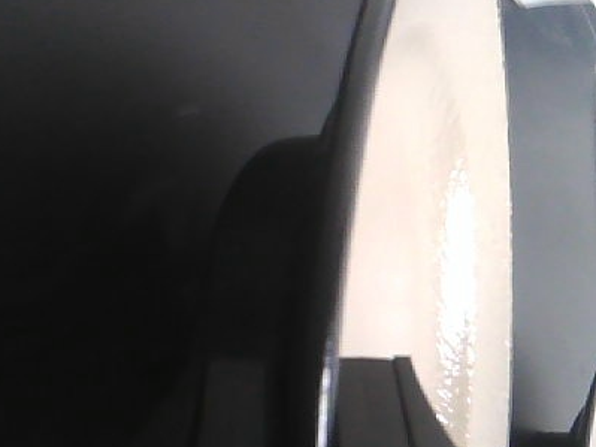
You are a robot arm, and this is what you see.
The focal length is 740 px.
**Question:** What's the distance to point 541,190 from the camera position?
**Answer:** 53.4 centimetres

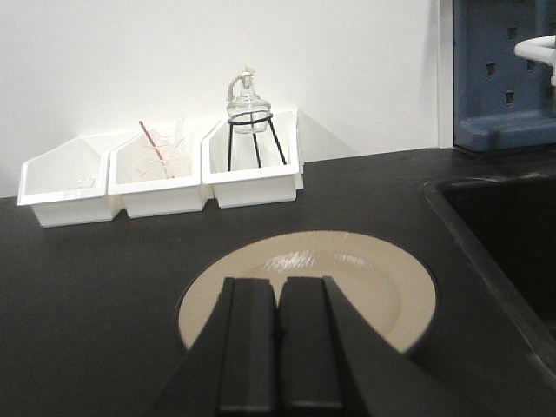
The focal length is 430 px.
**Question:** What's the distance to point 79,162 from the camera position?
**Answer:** 87.4 centimetres

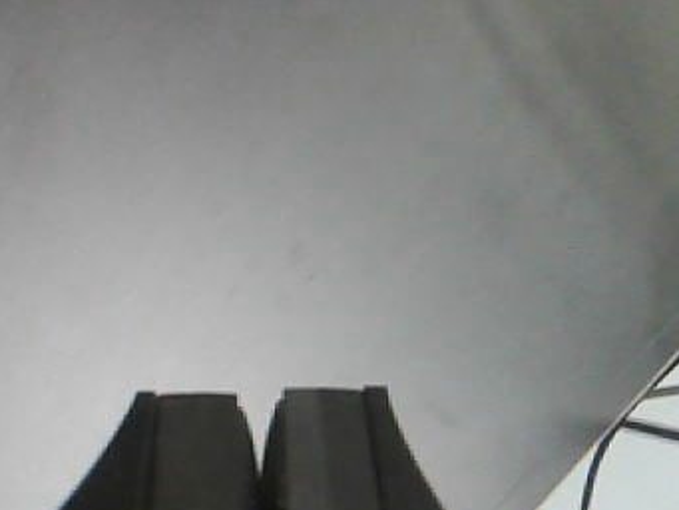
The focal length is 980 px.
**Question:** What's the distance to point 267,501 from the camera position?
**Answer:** 9.6 centimetres

